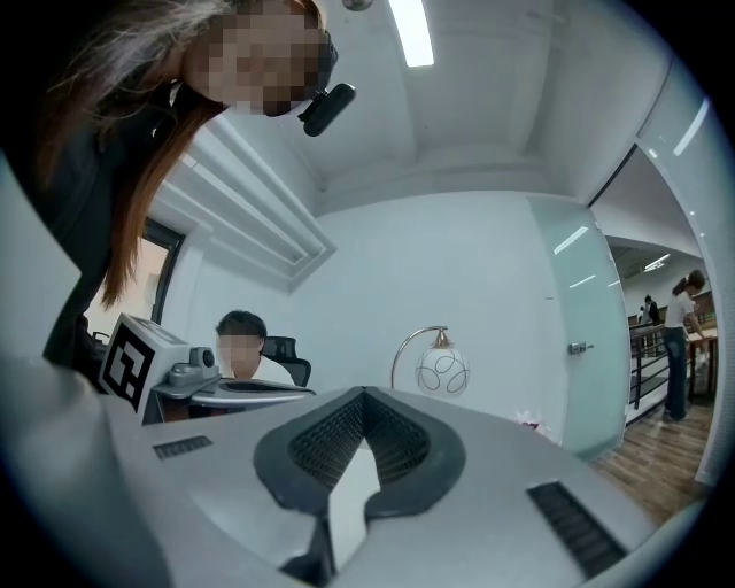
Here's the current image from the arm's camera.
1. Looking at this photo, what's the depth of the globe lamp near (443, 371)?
0.3 m
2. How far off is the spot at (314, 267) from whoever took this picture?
1.7 m
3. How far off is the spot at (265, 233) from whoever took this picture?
1.3 m
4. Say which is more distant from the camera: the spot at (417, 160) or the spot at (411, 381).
the spot at (417, 160)
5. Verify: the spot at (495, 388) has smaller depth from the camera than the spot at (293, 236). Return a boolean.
true
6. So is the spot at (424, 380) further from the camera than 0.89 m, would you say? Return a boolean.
false
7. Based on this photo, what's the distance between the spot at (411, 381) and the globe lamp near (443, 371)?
0.9 m
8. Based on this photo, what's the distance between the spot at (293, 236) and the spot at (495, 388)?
1.9 m
